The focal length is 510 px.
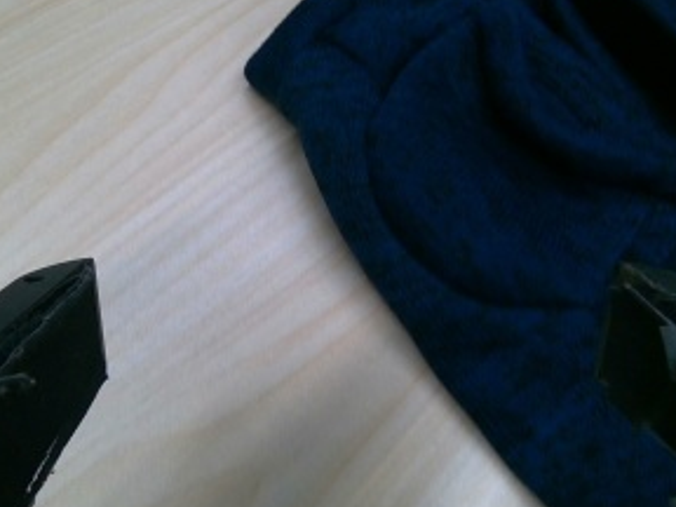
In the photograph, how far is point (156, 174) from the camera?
0.528 ft

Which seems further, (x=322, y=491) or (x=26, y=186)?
(x=26, y=186)

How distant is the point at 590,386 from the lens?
14.7 cm

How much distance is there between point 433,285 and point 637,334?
0.237 ft

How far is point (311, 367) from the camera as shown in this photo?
143 mm

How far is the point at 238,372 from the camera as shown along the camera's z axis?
14.0 cm

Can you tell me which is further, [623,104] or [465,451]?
[623,104]

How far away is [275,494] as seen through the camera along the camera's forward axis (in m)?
0.129

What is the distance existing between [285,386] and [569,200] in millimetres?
109

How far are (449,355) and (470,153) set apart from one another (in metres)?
0.069

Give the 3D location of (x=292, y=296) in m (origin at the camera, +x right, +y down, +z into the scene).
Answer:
(-0.014, 0.013, 0.151)

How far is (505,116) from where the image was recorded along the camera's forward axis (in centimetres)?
17.8

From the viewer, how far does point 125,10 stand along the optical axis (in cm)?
18.8

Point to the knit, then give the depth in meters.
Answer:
[531, 146], 0.176 meters

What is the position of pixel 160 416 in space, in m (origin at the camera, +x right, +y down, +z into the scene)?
(-0.047, 0.043, 0.132)

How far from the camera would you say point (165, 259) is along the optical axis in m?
0.150

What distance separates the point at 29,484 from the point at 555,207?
0.524 ft

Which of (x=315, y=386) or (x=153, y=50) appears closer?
(x=315, y=386)
